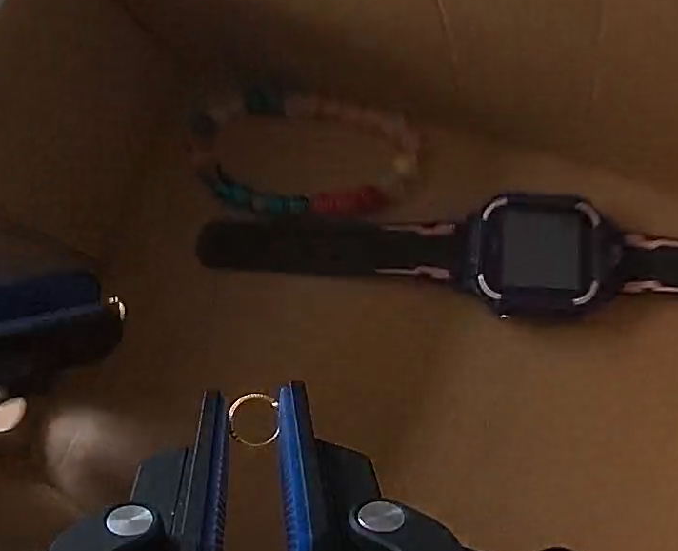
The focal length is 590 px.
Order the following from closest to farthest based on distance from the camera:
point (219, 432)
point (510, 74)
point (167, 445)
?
1. point (219, 432)
2. point (510, 74)
3. point (167, 445)

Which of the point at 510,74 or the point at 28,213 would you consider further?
the point at 28,213

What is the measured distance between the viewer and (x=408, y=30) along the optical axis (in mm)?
163

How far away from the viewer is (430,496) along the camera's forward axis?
0.634 feet

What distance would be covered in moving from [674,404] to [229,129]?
21.2 cm

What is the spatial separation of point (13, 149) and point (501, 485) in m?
0.214

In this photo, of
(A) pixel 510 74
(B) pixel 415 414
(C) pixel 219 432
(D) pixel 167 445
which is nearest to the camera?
(C) pixel 219 432

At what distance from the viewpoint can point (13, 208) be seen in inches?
7.86

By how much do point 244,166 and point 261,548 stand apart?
157 millimetres

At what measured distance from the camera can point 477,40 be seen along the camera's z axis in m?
0.154

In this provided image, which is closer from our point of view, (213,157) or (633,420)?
(633,420)

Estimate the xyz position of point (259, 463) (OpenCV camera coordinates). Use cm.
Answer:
(-2.9, 7.2, 21.4)

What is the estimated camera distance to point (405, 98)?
8.03 inches

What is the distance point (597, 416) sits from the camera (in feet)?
0.600

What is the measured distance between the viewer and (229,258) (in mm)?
235

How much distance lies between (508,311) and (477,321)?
0.051 ft

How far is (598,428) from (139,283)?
197mm

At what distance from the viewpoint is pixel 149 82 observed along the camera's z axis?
243 millimetres

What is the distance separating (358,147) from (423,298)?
0.066 metres

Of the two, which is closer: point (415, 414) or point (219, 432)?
point (219, 432)

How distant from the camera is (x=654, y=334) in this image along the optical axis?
0.599 feet

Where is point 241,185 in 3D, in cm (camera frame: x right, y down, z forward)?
(-4.1, -3.8, 24.3)

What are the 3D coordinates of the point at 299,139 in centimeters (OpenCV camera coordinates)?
(-1.6, -5.7, 24.0)
